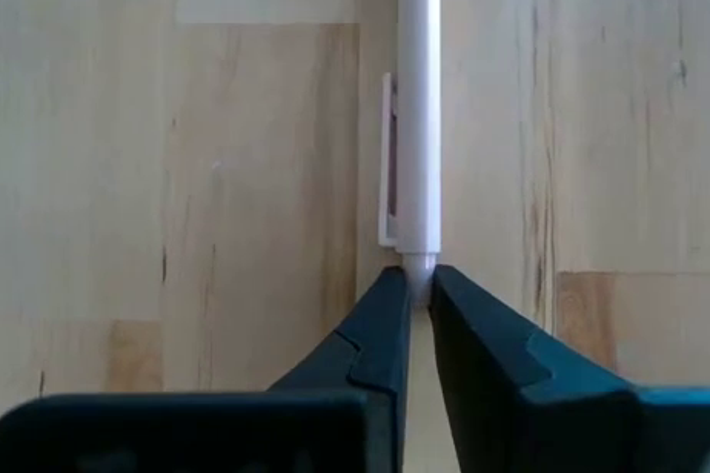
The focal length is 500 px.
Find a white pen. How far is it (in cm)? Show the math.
Pixel: (411, 95)
Opposite edges: (383, 114), (440, 114)
Size in the image = 440 - 383 = 57 px
Physical size ≈ 1.2 cm
Distance = focal length * physical size / size in the image = 500 * 1.2 / 57 = 10.5 cm
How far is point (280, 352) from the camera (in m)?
0.108
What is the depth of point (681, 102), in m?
0.108
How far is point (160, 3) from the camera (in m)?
0.111
